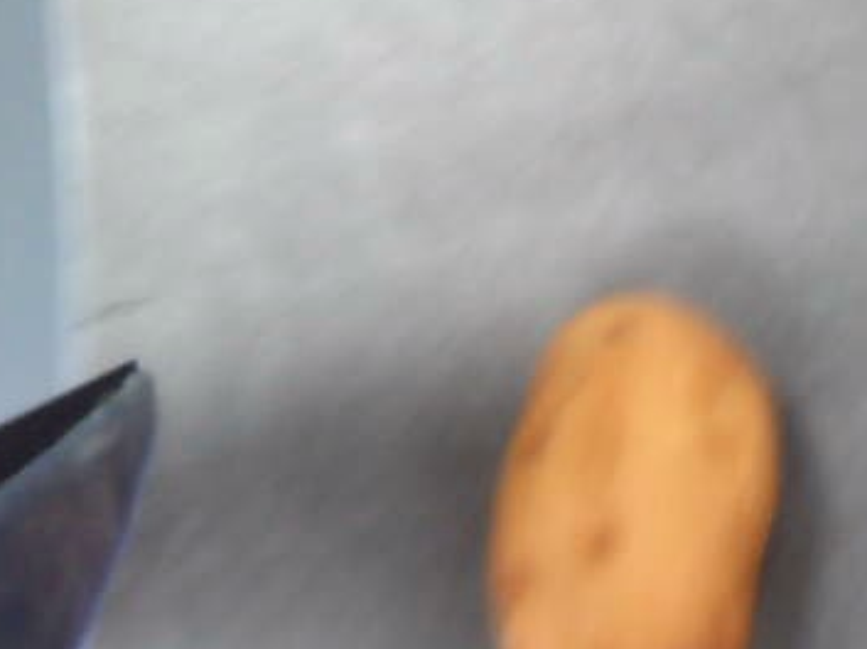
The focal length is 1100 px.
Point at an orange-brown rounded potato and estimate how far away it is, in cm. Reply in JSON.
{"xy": [642, 468], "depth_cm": 24.0}
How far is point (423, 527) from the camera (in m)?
0.287
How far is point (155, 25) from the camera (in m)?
0.390
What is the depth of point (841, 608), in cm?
26.7
